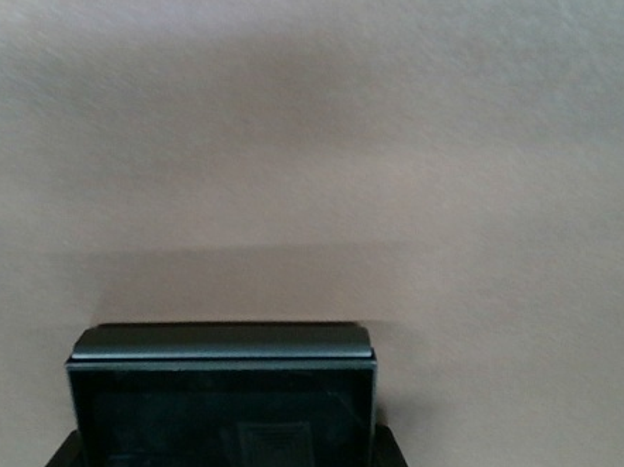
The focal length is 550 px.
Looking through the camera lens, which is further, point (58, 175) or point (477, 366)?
point (477, 366)

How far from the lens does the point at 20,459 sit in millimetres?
148

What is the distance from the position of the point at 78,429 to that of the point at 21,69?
8.6 cm

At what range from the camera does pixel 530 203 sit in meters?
0.13

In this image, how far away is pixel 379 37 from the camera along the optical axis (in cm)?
11.7

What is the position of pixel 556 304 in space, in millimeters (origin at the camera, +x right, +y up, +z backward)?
(60, -18, -139)

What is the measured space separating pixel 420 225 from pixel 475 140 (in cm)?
2.2

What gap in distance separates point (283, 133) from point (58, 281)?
0.07m

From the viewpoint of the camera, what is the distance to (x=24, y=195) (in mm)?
123

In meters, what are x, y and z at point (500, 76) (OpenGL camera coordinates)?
(0.040, 0.033, -0.121)

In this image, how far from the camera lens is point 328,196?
0.418 ft

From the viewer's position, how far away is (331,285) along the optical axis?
0.14 metres

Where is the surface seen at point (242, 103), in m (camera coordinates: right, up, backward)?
(-0.015, 0.028, -0.120)

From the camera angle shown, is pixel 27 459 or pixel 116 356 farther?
pixel 27 459

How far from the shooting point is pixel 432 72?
0.393ft

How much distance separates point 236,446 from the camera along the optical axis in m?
0.13

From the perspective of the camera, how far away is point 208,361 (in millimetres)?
126

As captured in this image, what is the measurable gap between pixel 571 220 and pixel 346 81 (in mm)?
62

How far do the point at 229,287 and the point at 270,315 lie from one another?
13 mm

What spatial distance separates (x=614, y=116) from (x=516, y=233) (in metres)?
0.03
